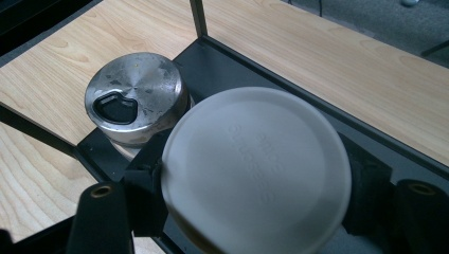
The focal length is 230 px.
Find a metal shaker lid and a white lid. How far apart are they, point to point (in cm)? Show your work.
Metal shaker lid: at (136, 98), depth ≈ 11.7 cm
White lid: at (256, 173), depth ≈ 7.3 cm
Difference in the image plane ≈ 6.2 cm
Depth difference = 11.7 - 7.3 = 4.4 cm
Total distance = sqrt(difference in the image plane^2 + depth difference^2) = sqrt(6.2^2 + 4.4^2) = 7.6 cm
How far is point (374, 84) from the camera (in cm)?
25.2
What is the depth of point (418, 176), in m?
0.192
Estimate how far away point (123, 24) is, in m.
0.325
